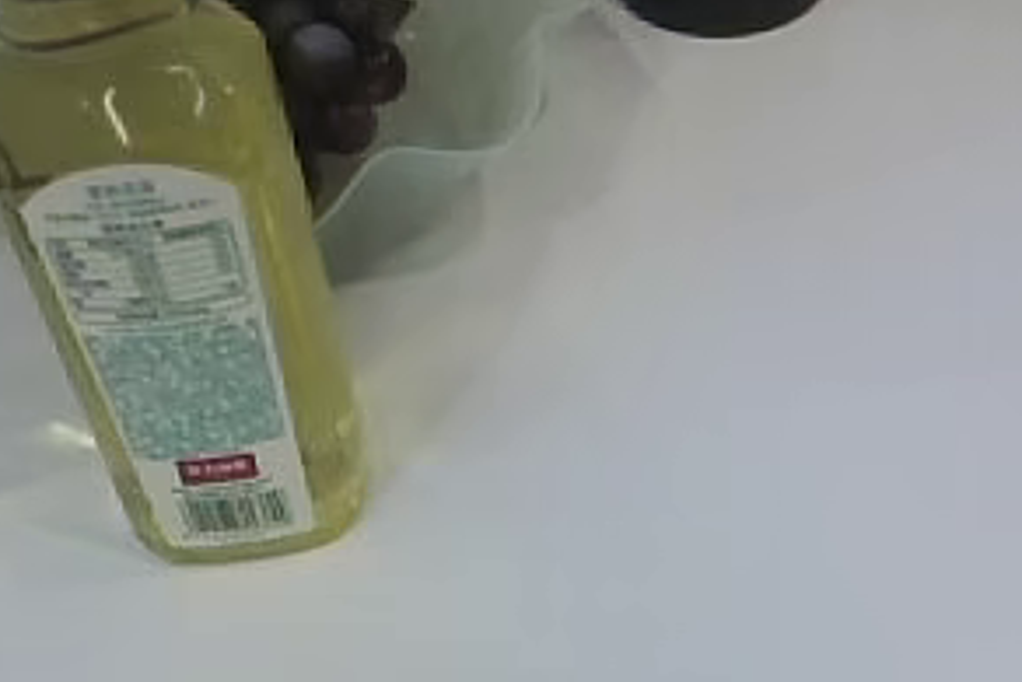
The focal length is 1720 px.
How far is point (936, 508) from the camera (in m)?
0.460
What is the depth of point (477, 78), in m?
0.546
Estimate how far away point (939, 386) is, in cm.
48.8
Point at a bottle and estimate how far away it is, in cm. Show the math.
Pixel: (138, 152)
Edge pixels: (1, 201), (285, 123)
Size in the image = √((285 − 1)² + (201 − 123)²) = 295 px
Physical size ≈ 6.0 cm
Distance = focal length × physical size / size in the image = 1720 × 6.0 / 295 = 35.0 cm
